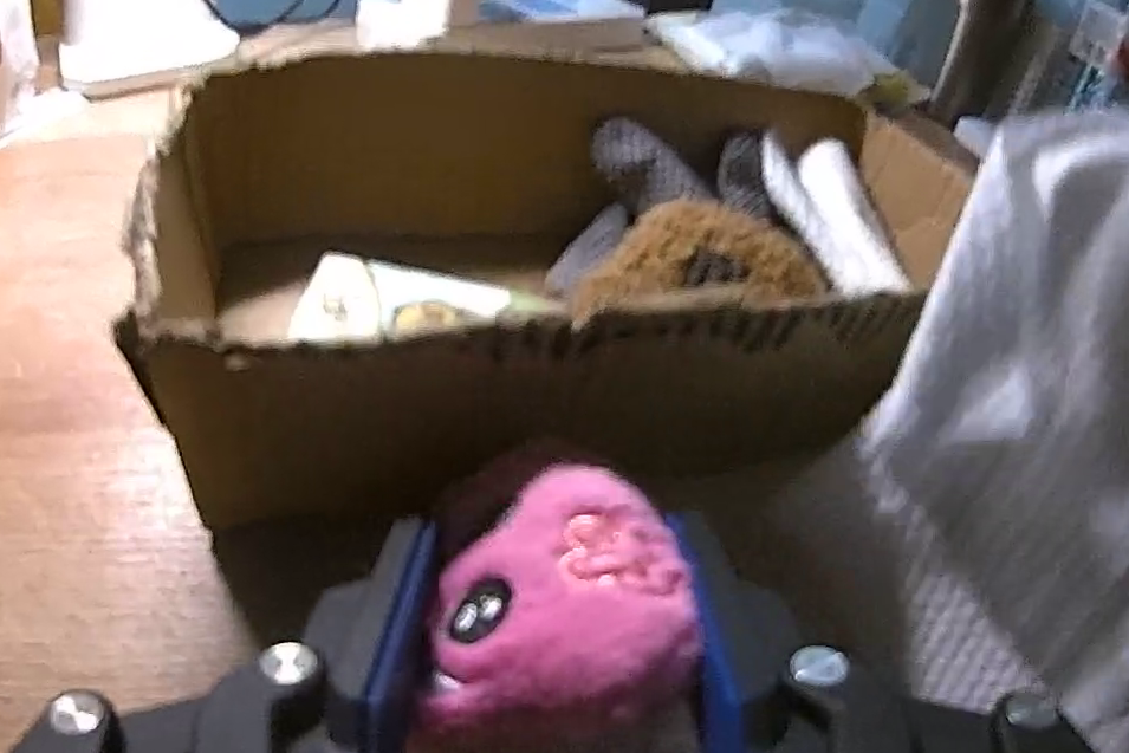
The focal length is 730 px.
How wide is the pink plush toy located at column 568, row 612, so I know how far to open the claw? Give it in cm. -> Close to 3.6 cm.
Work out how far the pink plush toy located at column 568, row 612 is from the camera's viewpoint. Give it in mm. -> Around 92 mm.
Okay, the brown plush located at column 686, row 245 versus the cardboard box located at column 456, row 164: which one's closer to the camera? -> The brown plush is closer.
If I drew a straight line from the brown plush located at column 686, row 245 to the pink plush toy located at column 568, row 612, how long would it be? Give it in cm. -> About 12.7 cm apart.
